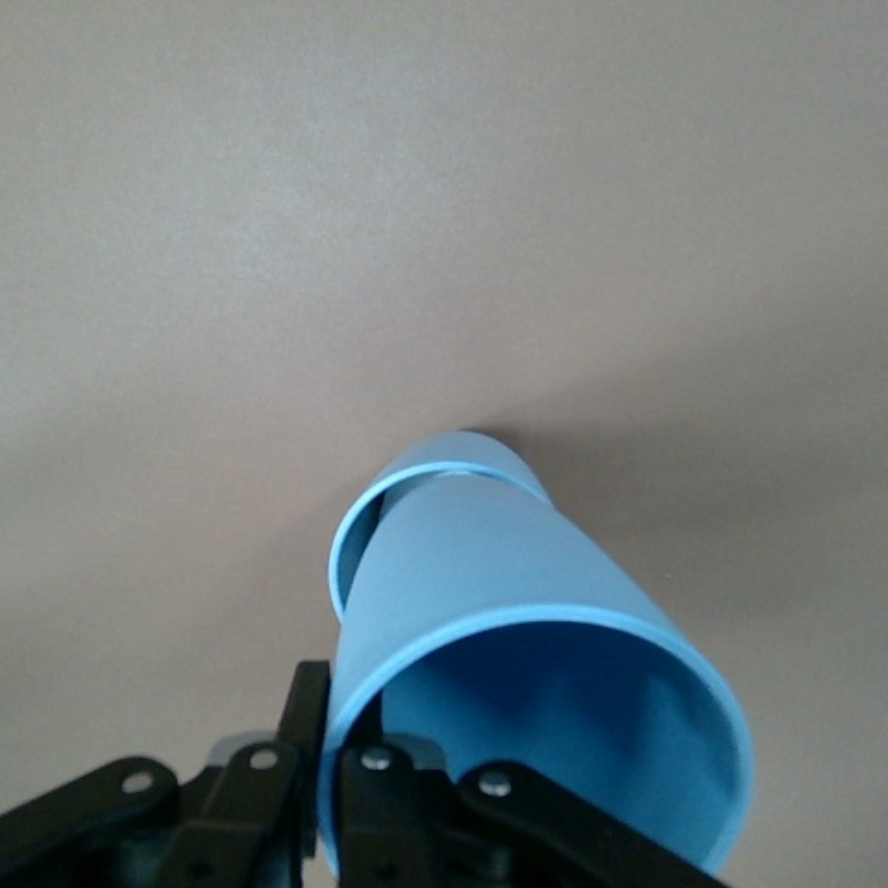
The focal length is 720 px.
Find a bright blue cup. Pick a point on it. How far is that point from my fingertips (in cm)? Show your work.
Where the fingertips would meet: pixel (342, 707), depth ≈ 16.4 cm
Bright blue cup: pixel (576, 655), depth ≈ 19.2 cm
Forward = object depth - fingertip depth = 19.2 - 16.4 = 2.8 cm
Right of the fingertips ≈ 6.1 cm
Down from the fingertips ≈ -0.3 cm
Distance = sqrt(forward^2 + right^2 + down^2) = sqrt(2.8^2 + 6.1^2 + (-0.3)^2) = 6.7 cm
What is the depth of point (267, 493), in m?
0.340
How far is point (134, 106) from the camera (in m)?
0.307
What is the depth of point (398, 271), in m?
0.308
